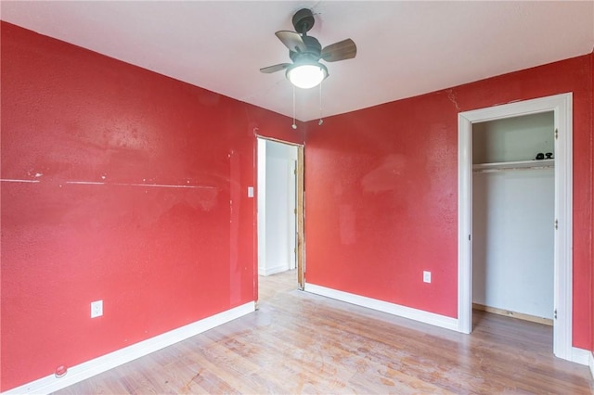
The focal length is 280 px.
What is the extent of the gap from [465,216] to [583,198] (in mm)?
802

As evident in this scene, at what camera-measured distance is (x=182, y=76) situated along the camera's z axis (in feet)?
8.15

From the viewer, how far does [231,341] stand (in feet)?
8.25

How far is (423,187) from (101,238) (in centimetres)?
294

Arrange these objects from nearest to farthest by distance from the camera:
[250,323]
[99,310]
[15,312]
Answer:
1. [15,312]
2. [99,310]
3. [250,323]

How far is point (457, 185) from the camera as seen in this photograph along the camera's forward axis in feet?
8.84

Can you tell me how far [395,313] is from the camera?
122 inches

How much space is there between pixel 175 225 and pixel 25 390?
1380 mm

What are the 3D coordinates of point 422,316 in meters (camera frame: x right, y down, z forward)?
(1.32, 1.25, 2.91)

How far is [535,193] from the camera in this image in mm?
2928

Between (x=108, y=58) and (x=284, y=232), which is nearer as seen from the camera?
(x=108, y=58)

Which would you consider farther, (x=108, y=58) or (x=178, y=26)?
(x=108, y=58)

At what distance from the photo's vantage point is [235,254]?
3025 millimetres

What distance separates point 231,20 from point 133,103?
1129mm

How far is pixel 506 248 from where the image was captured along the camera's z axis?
310 centimetres

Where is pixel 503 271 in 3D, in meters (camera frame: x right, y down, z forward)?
(2.31, 0.82, 3.10)

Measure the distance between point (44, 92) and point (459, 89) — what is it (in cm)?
338

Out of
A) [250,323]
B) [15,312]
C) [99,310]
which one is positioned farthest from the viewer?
[250,323]

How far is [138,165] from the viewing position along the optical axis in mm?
2297

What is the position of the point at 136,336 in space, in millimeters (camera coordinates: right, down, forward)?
(-1309, 1135, 2271)

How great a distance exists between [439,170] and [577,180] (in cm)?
100

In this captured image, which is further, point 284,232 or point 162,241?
point 284,232

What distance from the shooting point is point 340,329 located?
108 inches
